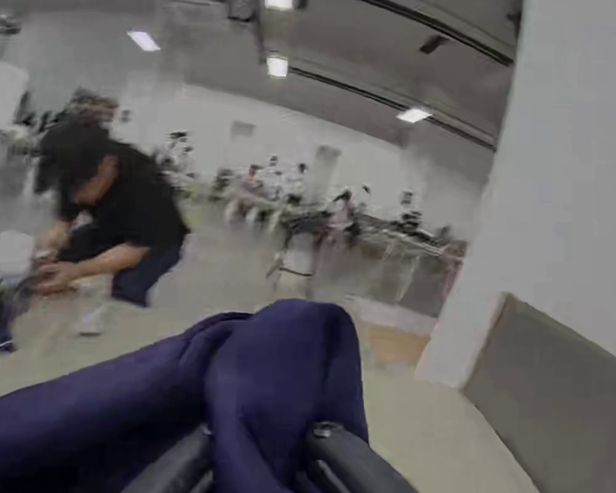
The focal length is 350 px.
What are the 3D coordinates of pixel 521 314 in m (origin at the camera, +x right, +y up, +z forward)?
(0.661, -0.200, 0.945)

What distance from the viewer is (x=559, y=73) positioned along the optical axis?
41.75 inches

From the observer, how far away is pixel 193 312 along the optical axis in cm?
233.3

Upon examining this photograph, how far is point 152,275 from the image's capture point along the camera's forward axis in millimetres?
1198

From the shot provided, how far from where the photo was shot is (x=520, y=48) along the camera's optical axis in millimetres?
1342

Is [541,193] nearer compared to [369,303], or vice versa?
[541,193]

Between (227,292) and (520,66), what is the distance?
2662 mm

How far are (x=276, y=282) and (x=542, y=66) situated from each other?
2.650 metres

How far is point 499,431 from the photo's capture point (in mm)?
842

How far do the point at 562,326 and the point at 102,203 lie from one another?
141.7 centimetres

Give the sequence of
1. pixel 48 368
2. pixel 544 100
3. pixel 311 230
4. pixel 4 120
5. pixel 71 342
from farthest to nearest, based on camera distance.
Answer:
pixel 4 120 → pixel 311 230 → pixel 544 100 → pixel 71 342 → pixel 48 368

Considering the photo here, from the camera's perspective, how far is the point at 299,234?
3179 mm

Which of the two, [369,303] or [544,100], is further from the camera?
[369,303]

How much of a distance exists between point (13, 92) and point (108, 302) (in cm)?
572.6

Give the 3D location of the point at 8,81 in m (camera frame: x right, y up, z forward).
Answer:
(-4.613, 2.705, 3.758)

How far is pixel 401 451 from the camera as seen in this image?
2.357 feet

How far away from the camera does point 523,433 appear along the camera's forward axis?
0.759 metres
